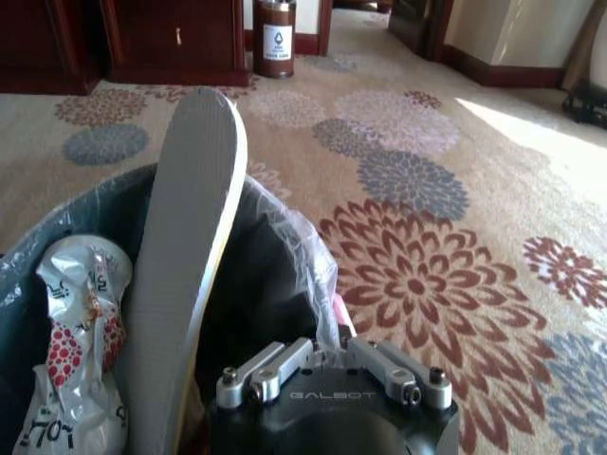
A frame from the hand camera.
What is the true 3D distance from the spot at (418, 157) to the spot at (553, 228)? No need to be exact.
about 18in
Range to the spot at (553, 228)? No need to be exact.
about 37in
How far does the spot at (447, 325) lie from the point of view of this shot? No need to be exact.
about 26in
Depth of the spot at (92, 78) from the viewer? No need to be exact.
about 50in
